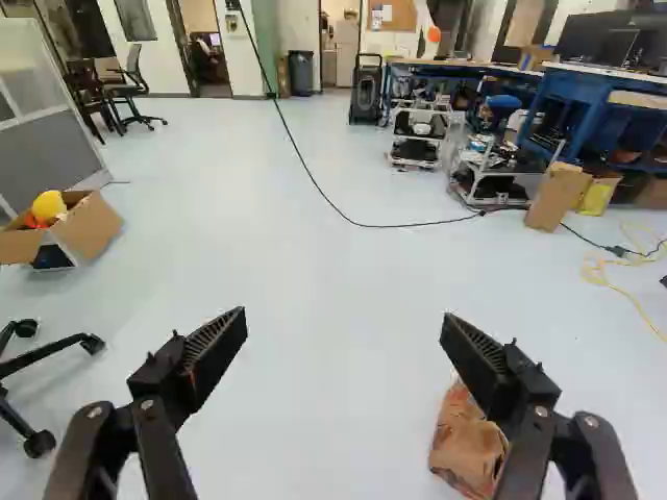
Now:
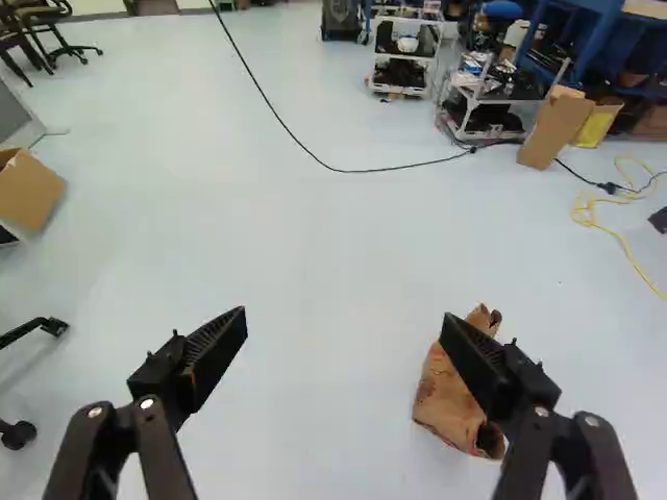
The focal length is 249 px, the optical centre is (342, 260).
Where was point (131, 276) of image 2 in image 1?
[169, 304]
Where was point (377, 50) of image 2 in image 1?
[395, 132]
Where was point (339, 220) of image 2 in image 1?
[358, 267]
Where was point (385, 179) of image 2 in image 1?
[401, 234]
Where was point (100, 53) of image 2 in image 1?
[165, 123]
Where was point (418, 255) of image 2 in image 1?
[433, 303]
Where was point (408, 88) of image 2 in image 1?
[422, 161]
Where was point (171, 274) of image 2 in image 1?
[204, 305]
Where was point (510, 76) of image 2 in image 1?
[512, 154]
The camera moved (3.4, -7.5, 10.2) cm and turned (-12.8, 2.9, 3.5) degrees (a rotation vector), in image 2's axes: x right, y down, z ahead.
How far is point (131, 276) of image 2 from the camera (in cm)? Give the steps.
Same point in image 1: (169, 304)
Lens distortion: small
With the camera's turn undone = (169, 304) rotated by (12.8, -2.9, -3.5) degrees = (155, 260)
Parallax in x = 155 - 131 = 24 px
Pixels from centre = 155 - 342 = -187 px
Depth = (focal length * move right - pixels from centre * move ahead) / parallax = (249 * 3.4 - (-187) * 10.2) / 24 = (846.6 - (-1907.4)) / 24 = 2754 / 24 = 114.8 cm
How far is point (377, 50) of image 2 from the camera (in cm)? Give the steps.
Same point in image 1: (395, 132)
Lens distortion: small
With the camera's turn undone = (395, 132) rotated by (12.8, -2.9, -3.5) degrees = (378, 50)
Parallax in x = 378 - 377 = 1 px, too small to triangulate
Estimated depth: about 224.7 cm
